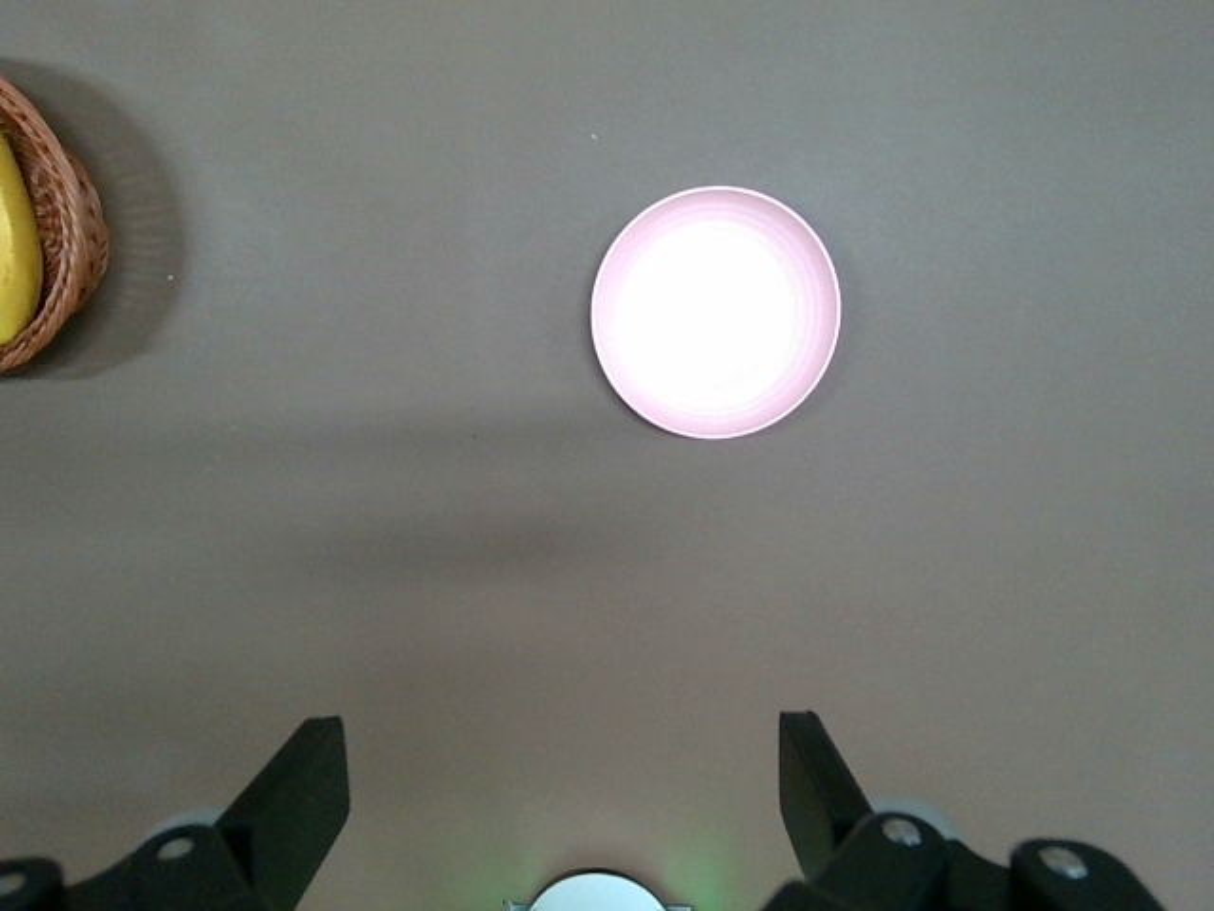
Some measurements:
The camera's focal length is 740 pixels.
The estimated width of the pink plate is 7.7 inches.
